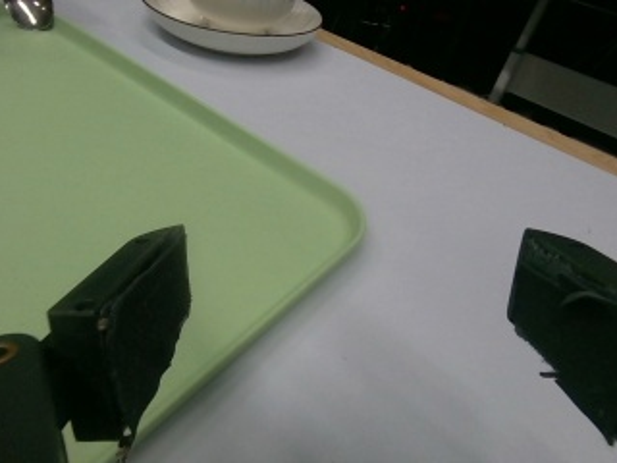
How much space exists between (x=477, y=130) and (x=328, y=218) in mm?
208

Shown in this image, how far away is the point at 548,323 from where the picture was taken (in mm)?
81

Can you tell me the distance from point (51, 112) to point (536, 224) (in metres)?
0.333

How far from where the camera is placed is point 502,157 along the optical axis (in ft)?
1.135

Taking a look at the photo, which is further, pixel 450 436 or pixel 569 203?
pixel 569 203

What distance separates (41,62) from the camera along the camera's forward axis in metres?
0.318

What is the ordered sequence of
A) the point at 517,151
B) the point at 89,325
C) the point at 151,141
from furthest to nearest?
the point at 517,151
the point at 151,141
the point at 89,325

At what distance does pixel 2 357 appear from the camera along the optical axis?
0.060 meters

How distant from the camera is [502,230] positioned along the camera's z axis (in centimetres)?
27.2

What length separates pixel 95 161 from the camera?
0.246 m

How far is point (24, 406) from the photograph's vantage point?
5.0 centimetres

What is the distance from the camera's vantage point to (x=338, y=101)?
367 millimetres

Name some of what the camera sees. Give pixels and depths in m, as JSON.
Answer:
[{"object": "green tray", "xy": [18, 174], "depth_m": 0.227}]

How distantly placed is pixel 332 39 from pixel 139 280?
54.3cm

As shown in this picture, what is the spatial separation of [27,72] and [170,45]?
130 mm

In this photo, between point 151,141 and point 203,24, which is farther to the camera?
point 203,24

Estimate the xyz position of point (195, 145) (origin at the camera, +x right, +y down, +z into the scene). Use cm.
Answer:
(-7.4, -5.6, 27.3)

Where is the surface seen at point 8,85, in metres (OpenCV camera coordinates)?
(-0.207, -0.101, 0.287)
